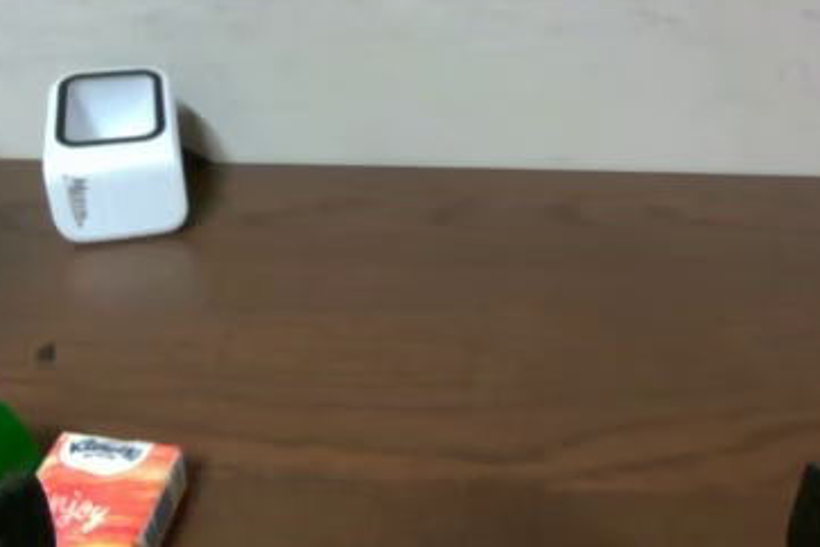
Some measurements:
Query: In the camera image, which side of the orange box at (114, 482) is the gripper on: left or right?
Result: right
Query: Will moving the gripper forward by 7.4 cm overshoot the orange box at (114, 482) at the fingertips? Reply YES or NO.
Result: NO
